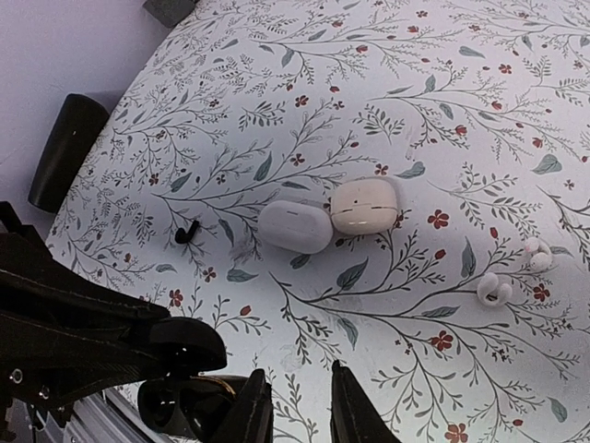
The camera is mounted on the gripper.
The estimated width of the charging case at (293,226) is 38 millimeters.
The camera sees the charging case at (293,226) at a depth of 252 millimeters.
